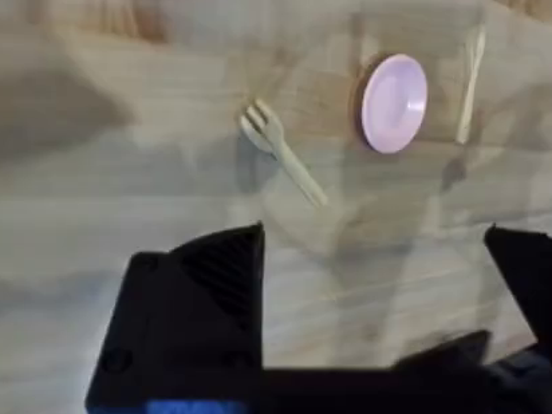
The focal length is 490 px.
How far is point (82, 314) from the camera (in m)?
0.292
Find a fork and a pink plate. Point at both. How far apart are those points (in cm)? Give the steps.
Fork: pixel (263, 129), depth: about 33.5 cm
Pink plate: pixel (397, 89), depth: about 40.3 cm
Difference across the image: about 11.8 cm
Depth difference = 40.3 - 33.5 = 6.8 cm
Distance = sqrt(difference across the image^2 + depth difference^2) = sqrt(11.8^2 + 6.8^2) = 13.6 cm
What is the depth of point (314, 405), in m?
0.095
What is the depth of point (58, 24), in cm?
24.3
